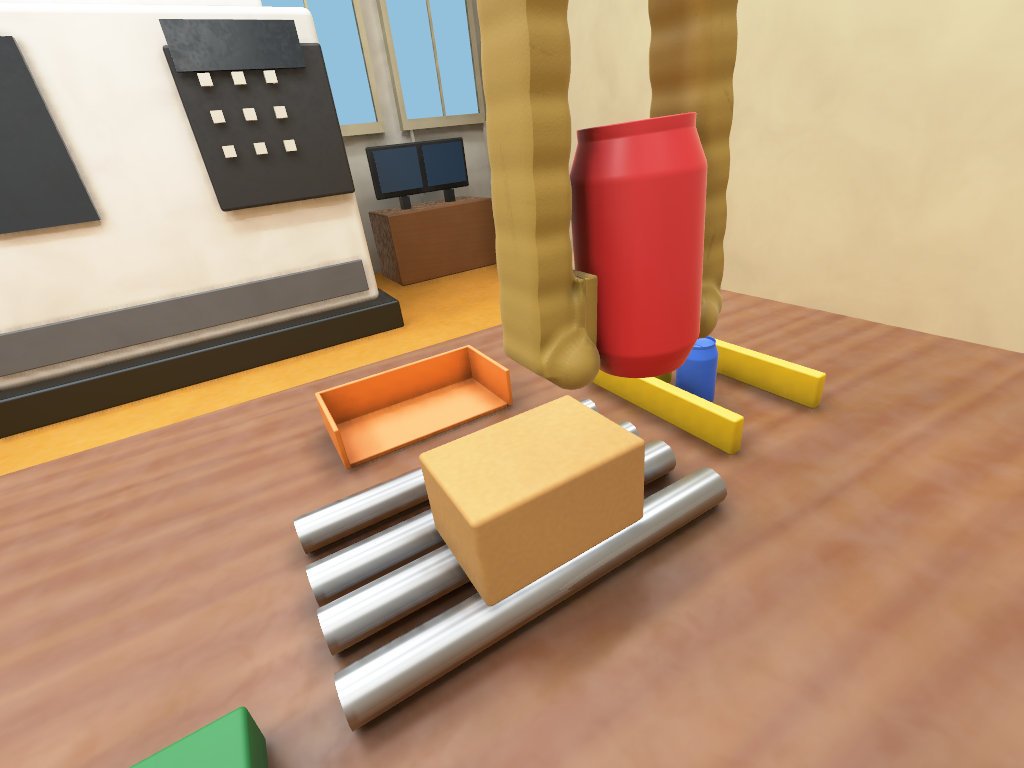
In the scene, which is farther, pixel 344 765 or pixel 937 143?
pixel 937 143

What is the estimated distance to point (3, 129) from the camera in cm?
236.7

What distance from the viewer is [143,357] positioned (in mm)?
3040

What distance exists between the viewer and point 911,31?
5.440ft

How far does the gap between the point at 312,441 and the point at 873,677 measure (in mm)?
610

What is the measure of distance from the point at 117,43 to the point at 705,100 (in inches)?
141.12

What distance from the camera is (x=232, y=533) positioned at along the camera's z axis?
49.0 cm

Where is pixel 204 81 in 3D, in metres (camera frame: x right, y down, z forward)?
(-1.701, -1.673, 2.621)

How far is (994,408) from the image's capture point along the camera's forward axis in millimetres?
540

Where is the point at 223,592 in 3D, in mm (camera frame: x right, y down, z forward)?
(-257, 185, 421)

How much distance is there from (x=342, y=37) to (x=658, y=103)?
565.7 cm

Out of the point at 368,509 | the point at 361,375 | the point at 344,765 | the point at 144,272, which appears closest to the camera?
the point at 344,765

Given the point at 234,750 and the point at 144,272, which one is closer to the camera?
the point at 234,750

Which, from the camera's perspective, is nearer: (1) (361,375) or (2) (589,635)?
(2) (589,635)

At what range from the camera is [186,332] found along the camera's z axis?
3066 millimetres

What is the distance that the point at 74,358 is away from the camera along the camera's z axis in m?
2.821

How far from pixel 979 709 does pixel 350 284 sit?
3.642m

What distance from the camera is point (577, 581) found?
0.365m

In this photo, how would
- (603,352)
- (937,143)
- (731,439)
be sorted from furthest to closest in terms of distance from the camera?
(937,143), (731,439), (603,352)

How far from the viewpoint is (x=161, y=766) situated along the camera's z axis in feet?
0.866

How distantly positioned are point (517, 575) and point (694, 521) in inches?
7.56

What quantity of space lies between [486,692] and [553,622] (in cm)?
6.9

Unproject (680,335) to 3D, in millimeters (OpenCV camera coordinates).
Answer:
(62, -18, 175)
